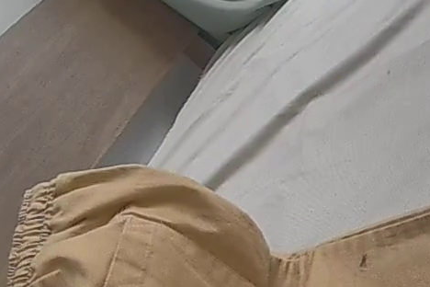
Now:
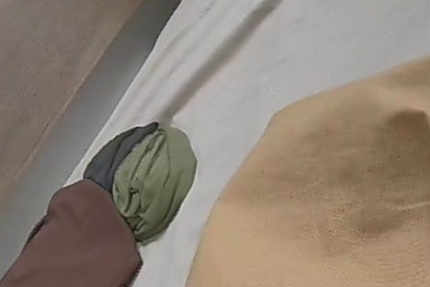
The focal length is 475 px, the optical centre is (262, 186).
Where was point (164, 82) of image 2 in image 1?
[186, 166]
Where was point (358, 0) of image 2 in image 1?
[376, 124]
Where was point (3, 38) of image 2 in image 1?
[30, 105]
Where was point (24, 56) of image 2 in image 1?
[50, 124]
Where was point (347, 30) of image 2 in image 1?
[366, 154]
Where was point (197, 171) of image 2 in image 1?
hidden
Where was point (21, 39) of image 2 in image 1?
[48, 107]
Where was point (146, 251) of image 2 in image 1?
out of view
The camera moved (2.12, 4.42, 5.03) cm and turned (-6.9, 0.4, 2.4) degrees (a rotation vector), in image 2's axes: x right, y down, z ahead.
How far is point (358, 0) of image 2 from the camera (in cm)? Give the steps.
Same point in image 1: (376, 124)
Lens distortion: too large to triangulate
Depth ~ 40.2 cm
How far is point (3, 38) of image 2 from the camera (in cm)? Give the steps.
Same point in image 1: (30, 105)
Lens distortion: too large to triangulate
Depth ~ 97.8 cm
